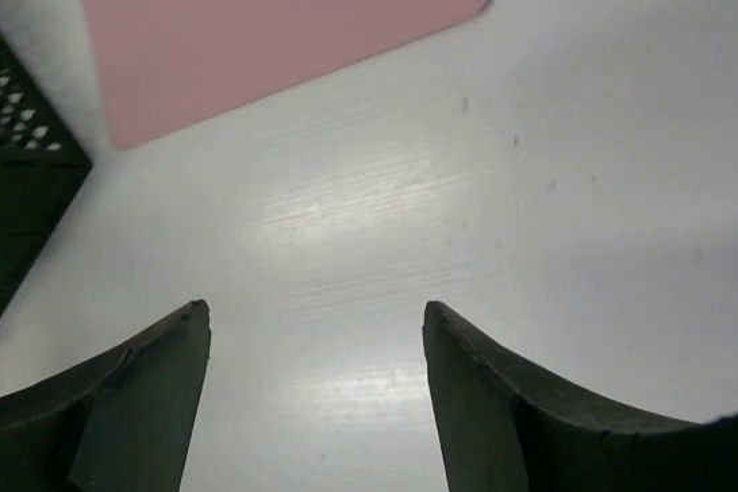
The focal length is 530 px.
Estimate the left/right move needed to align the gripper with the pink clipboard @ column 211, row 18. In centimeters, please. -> left 8.3 cm
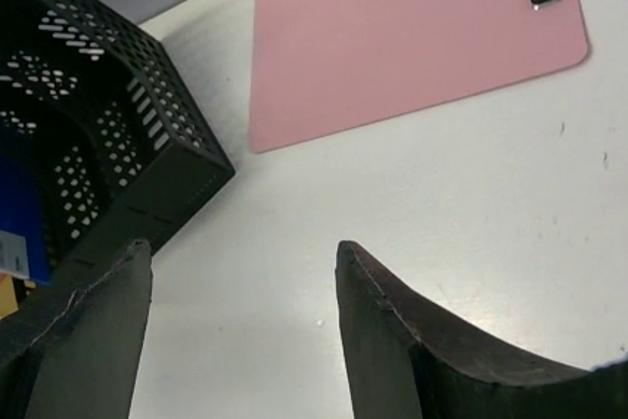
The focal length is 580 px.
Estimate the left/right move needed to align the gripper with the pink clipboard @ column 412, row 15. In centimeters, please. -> right 13.7 cm
